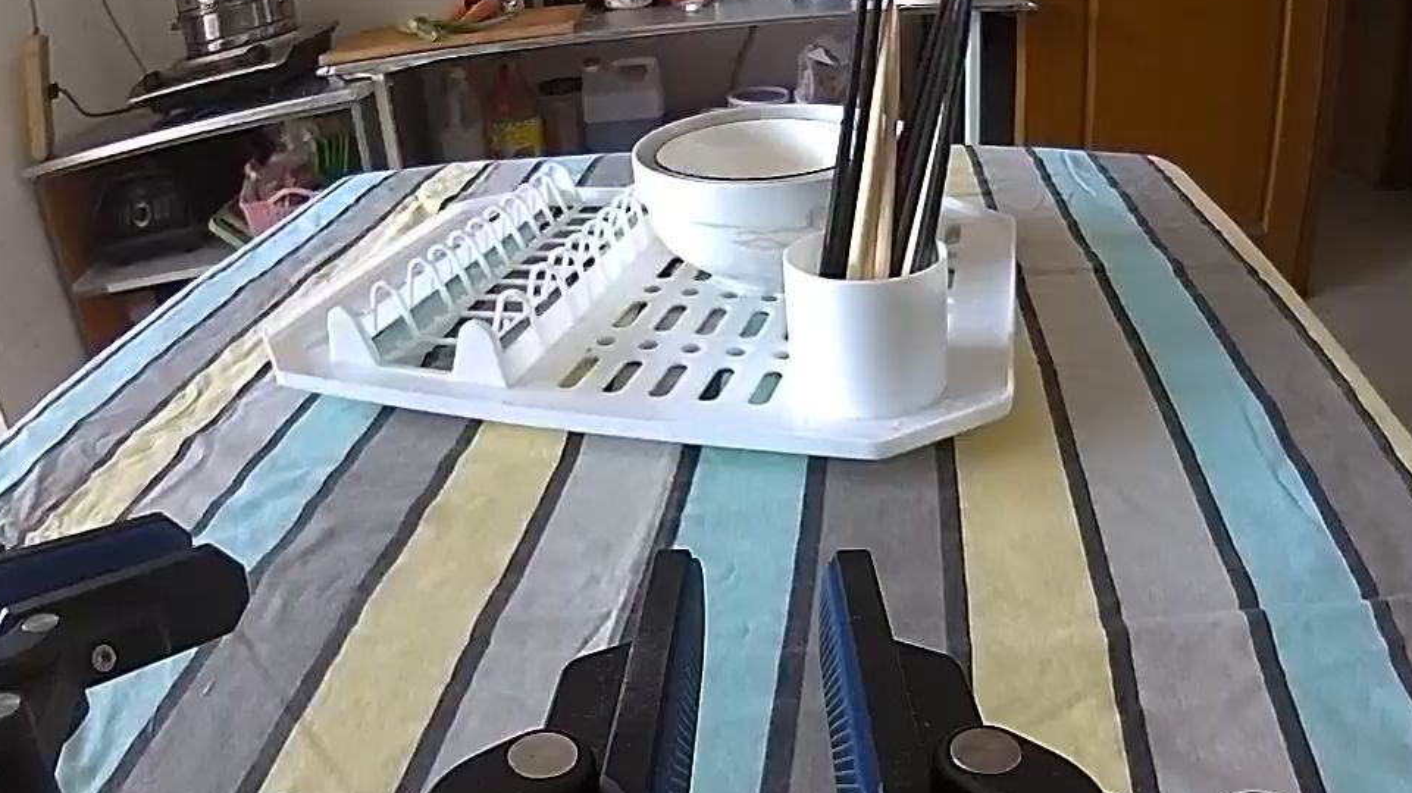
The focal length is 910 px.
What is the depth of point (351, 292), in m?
0.52
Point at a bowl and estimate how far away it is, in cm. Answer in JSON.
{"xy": [730, 185], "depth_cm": 42.7}
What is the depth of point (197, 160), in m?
1.46
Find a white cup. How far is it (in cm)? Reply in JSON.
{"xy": [870, 344], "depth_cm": 35.1}
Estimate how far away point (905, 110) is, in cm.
38.4
